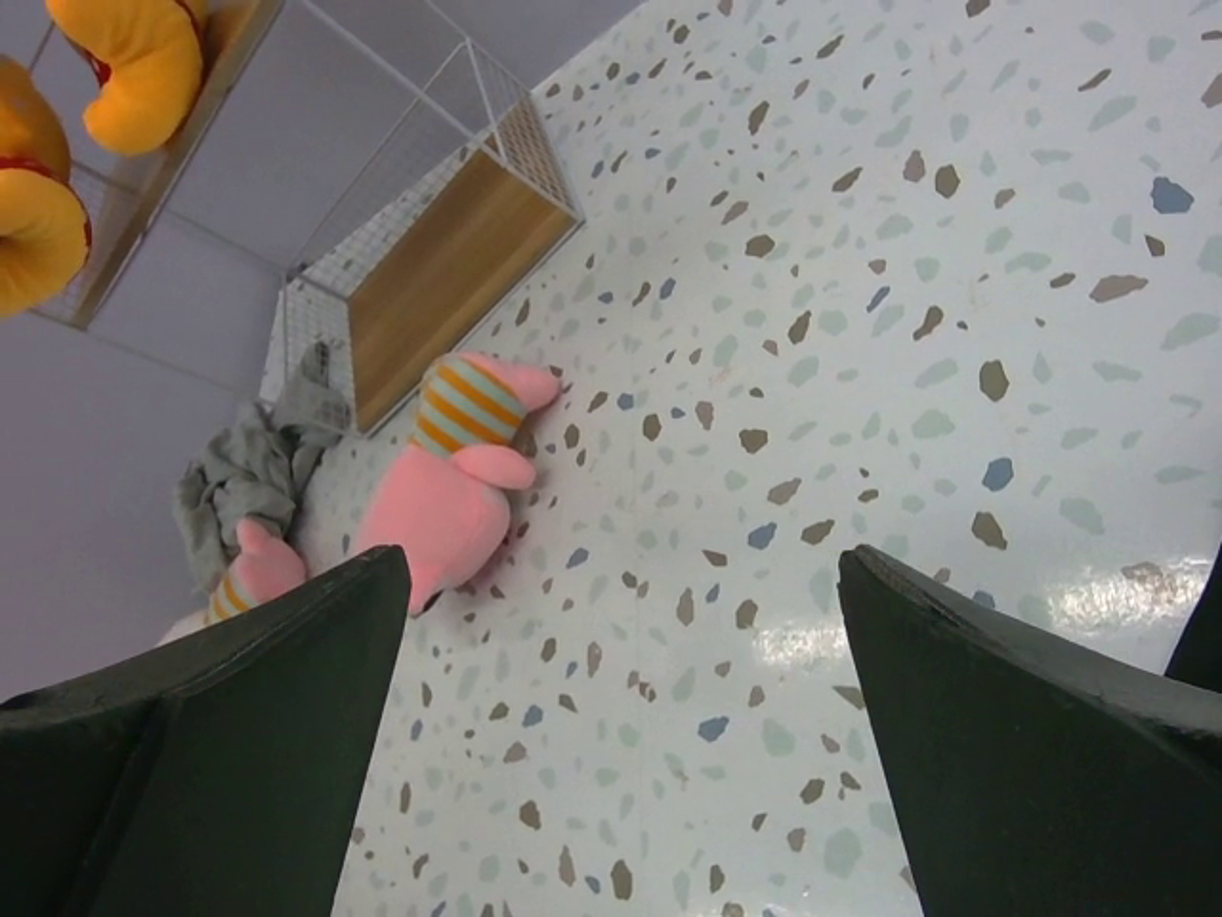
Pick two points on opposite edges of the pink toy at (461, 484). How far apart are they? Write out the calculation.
Real size ≈ 8.3 cm
Edge pixels: (397, 456), (509, 506)
Size in pixels = √((509 - 397)² + (506 - 456)²) = 123 px
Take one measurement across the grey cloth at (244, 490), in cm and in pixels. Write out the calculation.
Real size ≈ 20.8 cm
Edge pixels: (188, 554), (332, 391)
Size in pixels = √((332 - 188)² + (554 - 391)²) = 217 px
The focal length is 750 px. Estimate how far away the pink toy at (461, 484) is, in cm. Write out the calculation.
Distance = focal length × real size / size in pixels = 750 × 8.3 / 123 = 50.6 cm
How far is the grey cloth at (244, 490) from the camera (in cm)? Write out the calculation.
Distance = focal length × real size / size in pixels = 750 × 20.8 / 217 = 71.9 cm
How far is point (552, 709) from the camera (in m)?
0.462
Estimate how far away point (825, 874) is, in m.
0.329
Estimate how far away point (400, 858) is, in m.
0.511
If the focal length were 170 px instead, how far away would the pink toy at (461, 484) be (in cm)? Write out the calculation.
Distance = focal length × real size / size in pixels = 170 × 8.3 / 123 = 11.5 cm
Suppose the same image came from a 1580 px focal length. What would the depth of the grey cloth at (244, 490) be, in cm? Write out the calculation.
Distance = focal length × real size / size in pixels = 1580 × 20.8 / 217 = 151.4 cm
